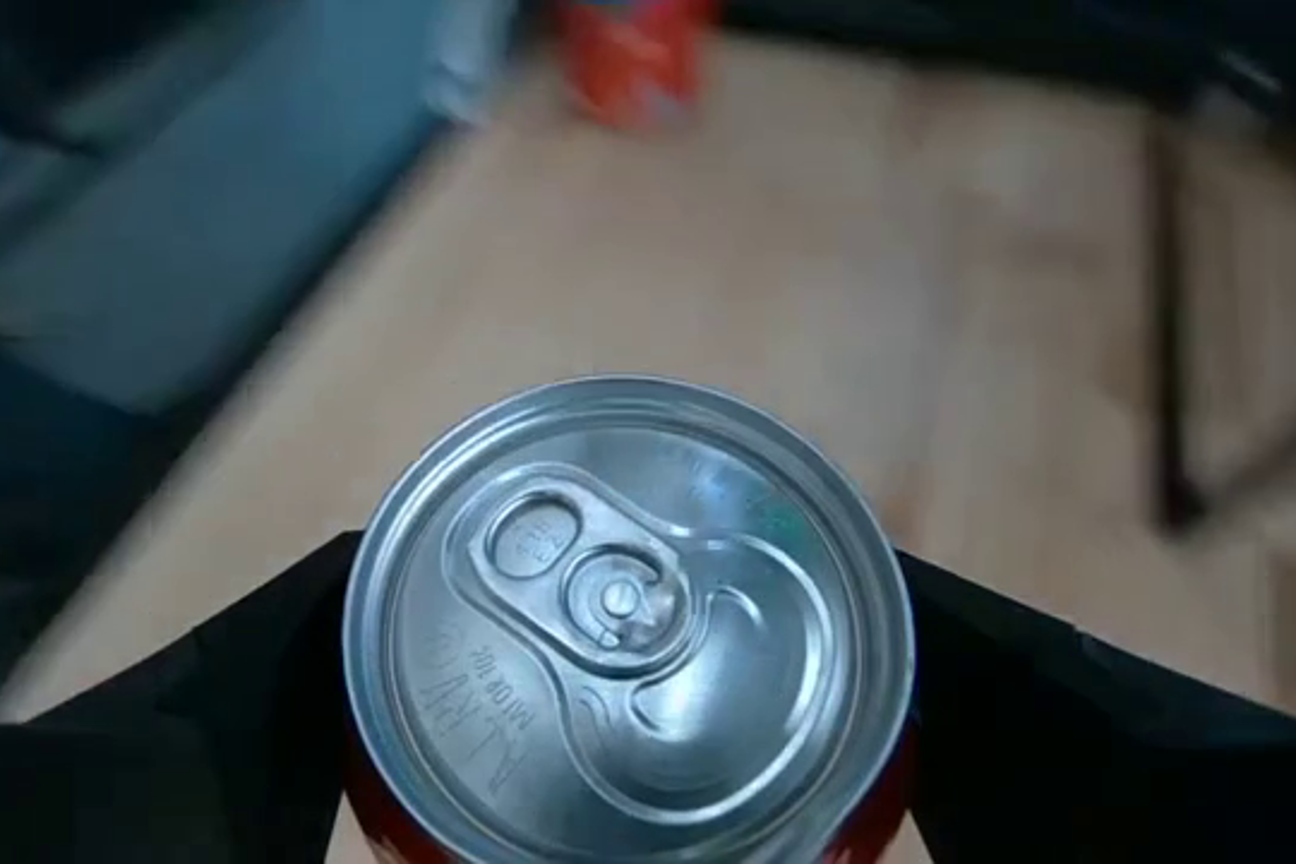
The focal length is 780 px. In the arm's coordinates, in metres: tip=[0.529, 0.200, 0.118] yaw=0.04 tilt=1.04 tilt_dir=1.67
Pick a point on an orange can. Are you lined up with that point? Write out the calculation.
Orange can: at (634, 39)
Spot straight below the gripper: (625, 565)
Offset right in the picture: about 0.017 m
Offset up in the picture: about 0.270 m
Picture right, in the arm's axes = (cos(yaw), sin(yaw)) = (cos(0.04), sin(0.04)) = (0.999, 0.040)
Picture up, in the arm's axes = (-sin(yaw), cos(yaw)) = (-0.040, 0.999)
Move = offset right * picture right + offset up * picture up = 0.017 * (0.999, 0.040) + 0.270 * (-0.040, 0.999) = (0.006, 0.270) m
Goal = tip + move = (0.529, 0.200) + (0.006, 0.270) = (0.535, 0.470) m
Distance to move = sqrt(0.006^2 + 0.270^2) = 0.270 m
Lined up (within 0.02 m)? 0.270 >= 0.02, so no
